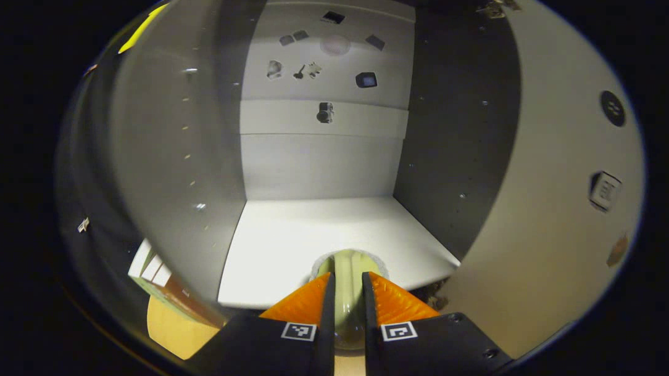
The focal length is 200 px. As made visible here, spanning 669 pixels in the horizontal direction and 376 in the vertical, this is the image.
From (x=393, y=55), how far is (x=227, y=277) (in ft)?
1.88

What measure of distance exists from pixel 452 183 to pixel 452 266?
0.16 metres

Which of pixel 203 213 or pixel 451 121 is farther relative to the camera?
pixel 451 121

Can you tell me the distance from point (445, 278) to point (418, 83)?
1.480 feet

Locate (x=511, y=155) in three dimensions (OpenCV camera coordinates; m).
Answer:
(0.209, -0.041, 0.162)

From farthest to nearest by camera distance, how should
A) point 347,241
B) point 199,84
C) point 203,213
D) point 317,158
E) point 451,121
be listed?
1. point 317,158
2. point 347,241
3. point 451,121
4. point 203,213
5. point 199,84

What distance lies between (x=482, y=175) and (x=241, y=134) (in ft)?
1.40

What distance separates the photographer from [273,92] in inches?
13.09

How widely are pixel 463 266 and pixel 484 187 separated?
0.14m

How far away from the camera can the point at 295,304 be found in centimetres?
9.1

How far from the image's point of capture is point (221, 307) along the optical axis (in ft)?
0.58

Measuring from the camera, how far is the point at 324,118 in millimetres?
383

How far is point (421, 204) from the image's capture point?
379 millimetres

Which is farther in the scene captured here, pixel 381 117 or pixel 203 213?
pixel 381 117

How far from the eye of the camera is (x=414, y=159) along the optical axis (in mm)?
401

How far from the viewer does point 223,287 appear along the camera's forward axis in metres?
0.20

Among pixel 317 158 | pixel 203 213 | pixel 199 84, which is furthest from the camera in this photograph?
pixel 317 158

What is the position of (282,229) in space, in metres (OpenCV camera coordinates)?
(-0.100, 0.090, 0.360)

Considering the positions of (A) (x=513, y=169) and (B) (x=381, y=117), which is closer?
(A) (x=513, y=169)

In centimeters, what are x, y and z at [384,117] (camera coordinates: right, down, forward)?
(11.2, -18.0, 40.8)

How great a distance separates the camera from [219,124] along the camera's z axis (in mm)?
226

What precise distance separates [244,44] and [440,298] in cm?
62.6

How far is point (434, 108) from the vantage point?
0.31 m
